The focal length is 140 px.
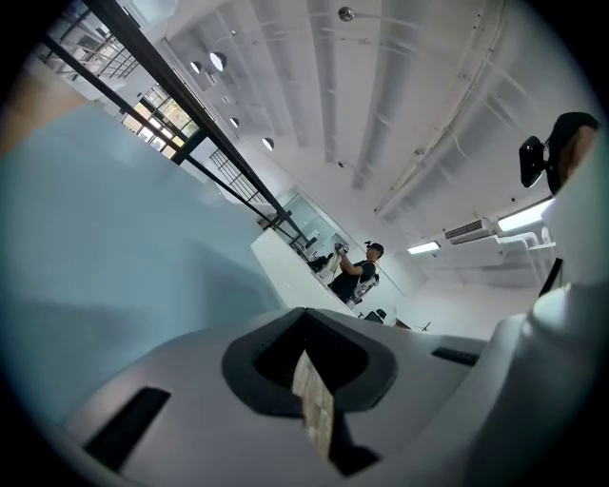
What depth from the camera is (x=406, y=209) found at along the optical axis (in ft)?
10.844

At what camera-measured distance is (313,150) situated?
14.837 feet

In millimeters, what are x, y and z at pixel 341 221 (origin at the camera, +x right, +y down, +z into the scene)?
(1205, -685, 4701)

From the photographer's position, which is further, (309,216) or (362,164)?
(309,216)

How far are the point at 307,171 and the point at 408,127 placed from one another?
11.798ft

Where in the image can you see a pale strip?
(313,408)

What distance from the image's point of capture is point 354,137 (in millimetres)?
2976

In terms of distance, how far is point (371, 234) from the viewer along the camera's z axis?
4.427 metres

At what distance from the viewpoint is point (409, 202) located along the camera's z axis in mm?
3061

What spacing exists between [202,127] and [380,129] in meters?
3.201

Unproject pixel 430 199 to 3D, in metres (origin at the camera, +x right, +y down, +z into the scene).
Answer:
(2.709, -0.916, 2.457)

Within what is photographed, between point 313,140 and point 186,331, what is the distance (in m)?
5.216

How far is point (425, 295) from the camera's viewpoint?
10.990 ft

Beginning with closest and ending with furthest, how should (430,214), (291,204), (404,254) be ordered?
1. (430,214)
2. (404,254)
3. (291,204)

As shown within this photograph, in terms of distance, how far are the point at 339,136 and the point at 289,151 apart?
7.390 ft

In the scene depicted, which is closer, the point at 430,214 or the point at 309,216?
the point at 430,214

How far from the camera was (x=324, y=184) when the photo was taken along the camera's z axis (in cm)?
484.4

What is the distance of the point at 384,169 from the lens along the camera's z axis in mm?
3021
